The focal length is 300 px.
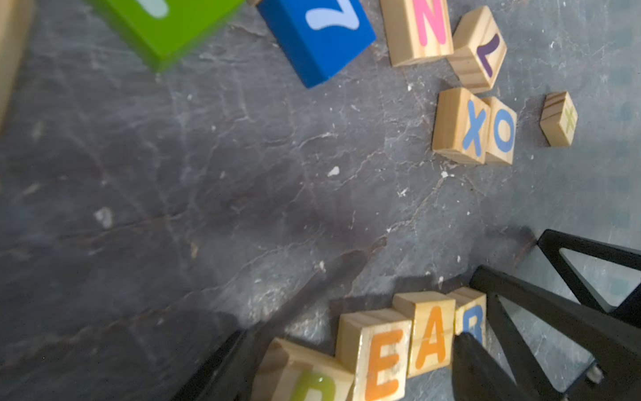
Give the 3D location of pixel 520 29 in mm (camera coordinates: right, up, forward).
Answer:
(143, 115, 192)

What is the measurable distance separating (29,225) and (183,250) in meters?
0.03

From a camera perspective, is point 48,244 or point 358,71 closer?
point 48,244

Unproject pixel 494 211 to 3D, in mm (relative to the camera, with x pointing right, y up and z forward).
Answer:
(114, -6, 185)

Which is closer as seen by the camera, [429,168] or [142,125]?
[142,125]

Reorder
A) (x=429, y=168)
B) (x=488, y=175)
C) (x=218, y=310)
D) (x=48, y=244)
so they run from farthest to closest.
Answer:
1. (x=488, y=175)
2. (x=429, y=168)
3. (x=218, y=310)
4. (x=48, y=244)

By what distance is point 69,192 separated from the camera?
79 millimetres

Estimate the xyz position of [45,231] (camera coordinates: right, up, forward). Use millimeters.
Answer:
(-64, -6, 77)

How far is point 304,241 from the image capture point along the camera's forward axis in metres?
0.11

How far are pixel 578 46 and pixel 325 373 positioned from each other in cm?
34.7

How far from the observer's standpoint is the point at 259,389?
10.1 centimetres

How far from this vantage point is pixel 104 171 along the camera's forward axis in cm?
8.2

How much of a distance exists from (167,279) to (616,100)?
0.50m

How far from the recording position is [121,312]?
0.09 meters

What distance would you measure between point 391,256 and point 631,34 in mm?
528

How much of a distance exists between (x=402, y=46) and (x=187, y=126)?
0.09 metres

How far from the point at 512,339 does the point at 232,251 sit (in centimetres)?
15.3

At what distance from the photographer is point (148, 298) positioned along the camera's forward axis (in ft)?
0.29

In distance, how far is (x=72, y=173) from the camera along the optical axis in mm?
79

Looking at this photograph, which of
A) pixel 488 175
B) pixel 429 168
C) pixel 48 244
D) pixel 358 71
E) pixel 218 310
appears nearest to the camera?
pixel 48 244

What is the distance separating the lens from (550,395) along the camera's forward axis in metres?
0.14

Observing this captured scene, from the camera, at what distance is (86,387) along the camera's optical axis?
0.08m
